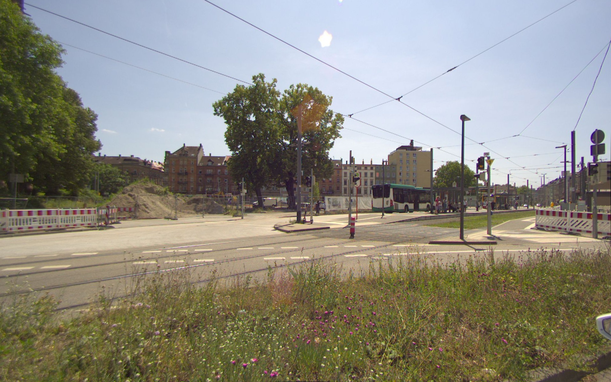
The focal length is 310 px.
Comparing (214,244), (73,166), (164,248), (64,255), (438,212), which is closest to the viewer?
(64,255)

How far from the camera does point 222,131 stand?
54.9 meters

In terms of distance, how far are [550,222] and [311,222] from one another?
13.6 m

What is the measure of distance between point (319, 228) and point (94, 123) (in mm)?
36815

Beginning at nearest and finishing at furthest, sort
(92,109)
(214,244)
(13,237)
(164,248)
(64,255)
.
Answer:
(64,255) → (164,248) → (214,244) → (13,237) → (92,109)

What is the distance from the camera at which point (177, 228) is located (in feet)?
52.7

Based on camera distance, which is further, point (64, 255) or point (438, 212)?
point (438, 212)

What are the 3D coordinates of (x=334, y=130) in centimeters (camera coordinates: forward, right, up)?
(5798, 501, 1118)

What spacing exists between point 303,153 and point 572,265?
145 feet

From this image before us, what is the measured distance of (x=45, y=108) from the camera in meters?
27.5

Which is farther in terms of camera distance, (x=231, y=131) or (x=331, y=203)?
(x=231, y=131)

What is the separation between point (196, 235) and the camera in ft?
41.8

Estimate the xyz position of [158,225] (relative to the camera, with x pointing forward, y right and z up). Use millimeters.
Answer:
(18140, -8647, -1818)

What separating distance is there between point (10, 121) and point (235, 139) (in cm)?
2763

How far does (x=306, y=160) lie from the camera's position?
171ft

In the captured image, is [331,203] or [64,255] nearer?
[64,255]

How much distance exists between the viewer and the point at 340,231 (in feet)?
48.2

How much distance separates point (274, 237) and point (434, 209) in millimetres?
22955

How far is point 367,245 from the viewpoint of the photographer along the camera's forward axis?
1034 centimetres

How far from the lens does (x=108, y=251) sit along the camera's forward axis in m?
8.67

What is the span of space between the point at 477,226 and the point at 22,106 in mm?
32086

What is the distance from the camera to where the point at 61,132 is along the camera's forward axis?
34.7 m

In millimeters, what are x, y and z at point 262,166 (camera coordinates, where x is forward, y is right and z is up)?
(47358, -6878, 3808)
